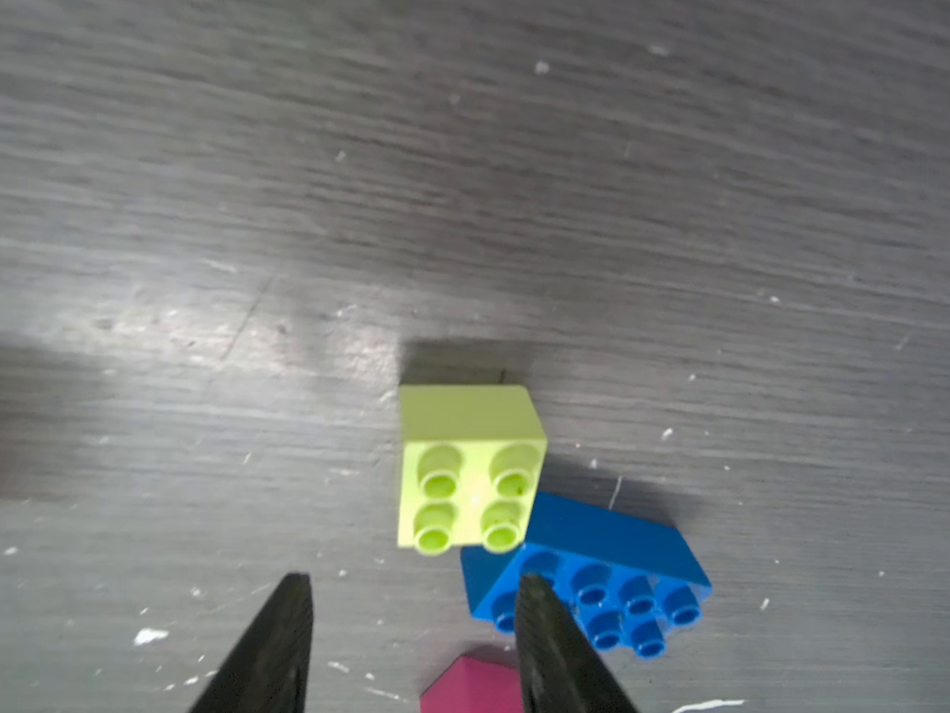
Check which is nearer my gripper tips — the red lego brick at (472, 701) or the blue brick at (623, 571).
the blue brick
How should I move — left/right, up/down — so the gripper aims at the yellow-green brick at (472, 428)? Use centimetres.
right by 1.0 cm; up by 2.0 cm
In the direction the fingers point, how far is the yellow-green brick at (472, 428) ahead of the jaws? Use centimetres.
roughly 2.4 cm
